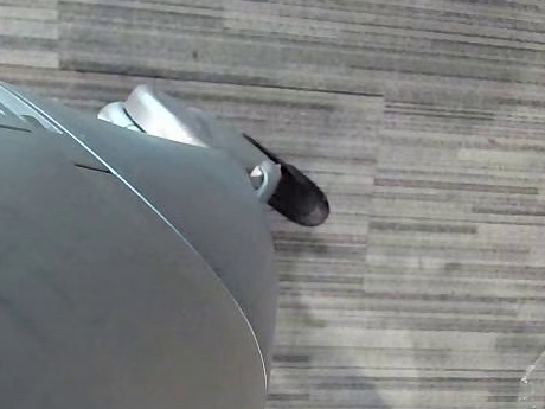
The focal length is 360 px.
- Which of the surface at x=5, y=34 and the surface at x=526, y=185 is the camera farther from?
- The surface at x=526, y=185
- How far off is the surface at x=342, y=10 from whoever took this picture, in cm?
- 54.3 centimetres
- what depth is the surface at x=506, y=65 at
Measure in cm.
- 58.2 centimetres
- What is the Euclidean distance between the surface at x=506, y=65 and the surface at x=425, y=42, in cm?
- 13.9 centimetres
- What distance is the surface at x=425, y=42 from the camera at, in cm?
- 56.2 centimetres
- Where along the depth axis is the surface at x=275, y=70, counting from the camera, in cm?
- 54.2 centimetres
